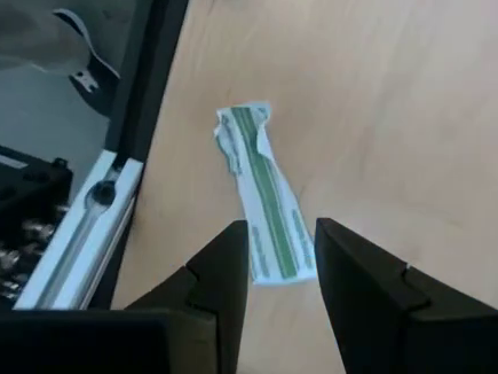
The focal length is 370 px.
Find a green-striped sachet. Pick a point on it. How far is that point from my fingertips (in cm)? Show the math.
Where the fingertips would meet: pixel (279, 234), depth: about 10.9 cm
Green-striped sachet: pixel (258, 185), depth: about 15.2 cm
Forward = object depth - fingertip depth = 15.2 - 10.9 = 4.3 cm
Right of the fingertips: about -0.5 cm
Down from the fingertips: about -1.3 cm
Straight-line distance = sqrt(forward^2 + right^2 + down^2) = sqrt(4.3^2 + (-0.5)^2 + (-1.3)^2) = 4.5 cm
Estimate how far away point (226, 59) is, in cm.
14.0
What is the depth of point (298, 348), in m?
0.174
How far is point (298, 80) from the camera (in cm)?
14.0
